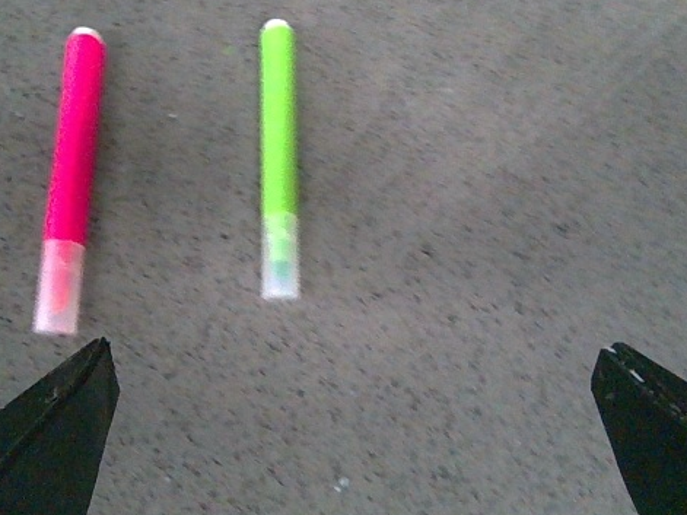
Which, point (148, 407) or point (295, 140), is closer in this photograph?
point (148, 407)

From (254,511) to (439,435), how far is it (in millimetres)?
78

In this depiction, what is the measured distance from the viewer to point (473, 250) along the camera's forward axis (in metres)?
0.269

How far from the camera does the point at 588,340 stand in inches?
10.66

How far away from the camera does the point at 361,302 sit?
247 mm

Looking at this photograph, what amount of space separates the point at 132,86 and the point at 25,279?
95 millimetres

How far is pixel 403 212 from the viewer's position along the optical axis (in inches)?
10.42

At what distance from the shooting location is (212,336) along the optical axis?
227mm

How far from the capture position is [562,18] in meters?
0.330

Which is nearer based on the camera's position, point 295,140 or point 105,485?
point 105,485

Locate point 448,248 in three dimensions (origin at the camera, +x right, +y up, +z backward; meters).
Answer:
(0.047, 0.004, -0.265)

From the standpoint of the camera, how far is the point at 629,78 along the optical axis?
1.077ft

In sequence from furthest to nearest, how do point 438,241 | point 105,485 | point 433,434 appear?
1. point 438,241
2. point 433,434
3. point 105,485

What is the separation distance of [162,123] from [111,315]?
86 millimetres

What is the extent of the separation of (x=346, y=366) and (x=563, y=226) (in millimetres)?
129

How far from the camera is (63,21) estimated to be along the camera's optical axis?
24.8cm

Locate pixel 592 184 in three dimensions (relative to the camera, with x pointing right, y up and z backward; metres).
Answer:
(0.124, 0.037, -0.298)

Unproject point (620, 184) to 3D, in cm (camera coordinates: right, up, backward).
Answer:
(14.0, 3.7, -30.2)

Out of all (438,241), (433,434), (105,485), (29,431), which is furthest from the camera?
(438,241)

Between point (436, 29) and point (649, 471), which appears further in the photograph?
point (436, 29)

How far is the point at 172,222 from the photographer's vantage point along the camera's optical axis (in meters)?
0.236

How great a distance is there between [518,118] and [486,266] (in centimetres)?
8.4

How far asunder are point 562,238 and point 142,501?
214 mm
